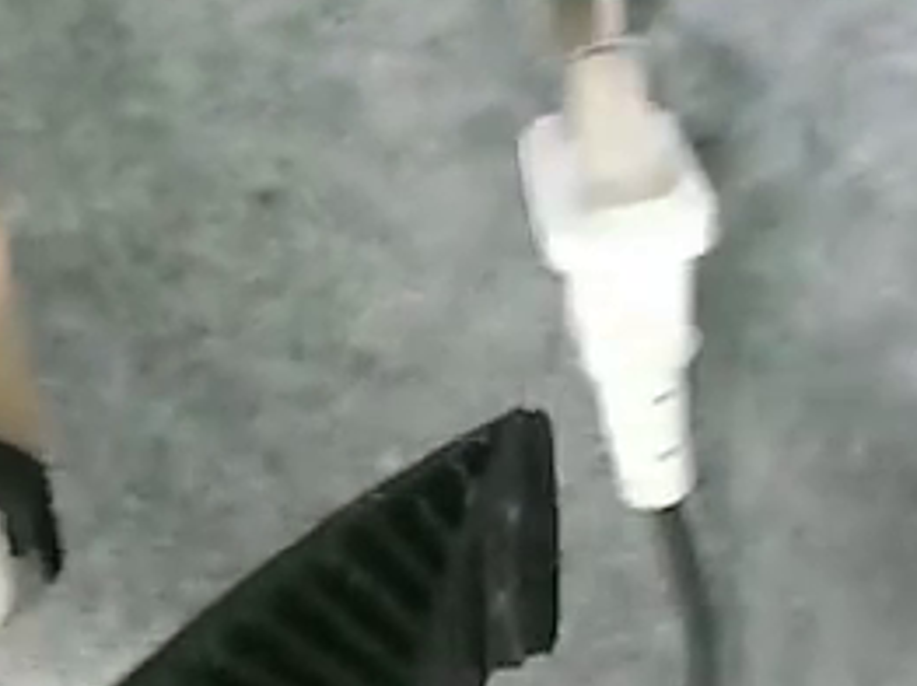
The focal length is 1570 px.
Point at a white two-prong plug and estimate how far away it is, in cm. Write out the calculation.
Location: (621, 197)
Edges: (558, 272), (715, 221)
Span in the image = sqrt((715 - 558)**2 + (272 - 221)**2) = 165 px
True span ~ 1.6 cm
Depth = focal length * true span / span in the image = 1570 * 1.6 / 165 = 15.2 cm
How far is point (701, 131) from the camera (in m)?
0.15
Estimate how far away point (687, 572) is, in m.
0.18
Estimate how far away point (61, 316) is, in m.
0.18
